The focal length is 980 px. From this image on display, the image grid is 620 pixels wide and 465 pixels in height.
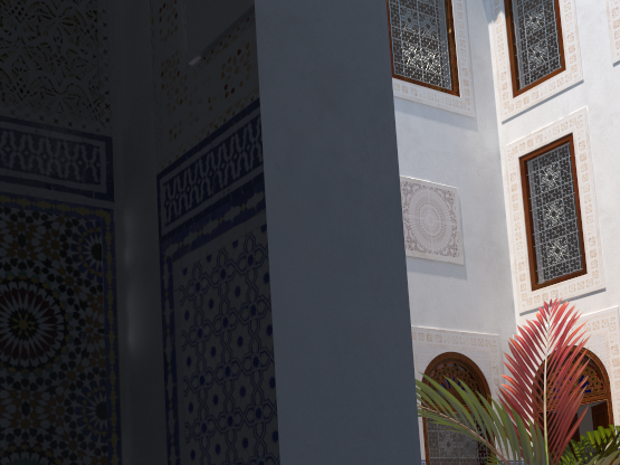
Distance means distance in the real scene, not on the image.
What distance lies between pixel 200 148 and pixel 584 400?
5.58 m

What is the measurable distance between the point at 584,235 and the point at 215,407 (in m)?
5.77

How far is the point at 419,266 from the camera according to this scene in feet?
21.4

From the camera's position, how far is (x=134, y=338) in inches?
53.5

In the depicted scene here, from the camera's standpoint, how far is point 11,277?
1304 millimetres

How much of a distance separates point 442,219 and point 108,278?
5514 mm

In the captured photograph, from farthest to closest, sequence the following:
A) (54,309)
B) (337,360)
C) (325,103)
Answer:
(54,309) → (325,103) → (337,360)

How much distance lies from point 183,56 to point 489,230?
5909 mm

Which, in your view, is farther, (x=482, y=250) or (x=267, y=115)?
(x=482, y=250)

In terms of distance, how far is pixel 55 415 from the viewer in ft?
4.20

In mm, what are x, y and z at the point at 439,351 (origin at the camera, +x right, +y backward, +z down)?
(850, -6413, 776)

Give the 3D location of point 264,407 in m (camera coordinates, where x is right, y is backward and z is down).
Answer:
(-0.05, -1.05, 0.19)

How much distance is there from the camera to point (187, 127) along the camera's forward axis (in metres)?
1.27

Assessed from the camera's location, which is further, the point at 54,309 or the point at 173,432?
the point at 54,309

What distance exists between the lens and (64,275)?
1350mm

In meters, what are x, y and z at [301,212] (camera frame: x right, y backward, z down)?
(-0.01, -0.83, -0.02)

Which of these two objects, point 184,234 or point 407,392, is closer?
point 407,392

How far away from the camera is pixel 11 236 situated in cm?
132

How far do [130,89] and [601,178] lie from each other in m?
5.52

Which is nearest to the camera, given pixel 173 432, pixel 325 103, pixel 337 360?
pixel 337 360

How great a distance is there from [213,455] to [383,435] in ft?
1.18

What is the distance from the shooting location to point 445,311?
21.5 feet

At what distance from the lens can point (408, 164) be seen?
6731mm
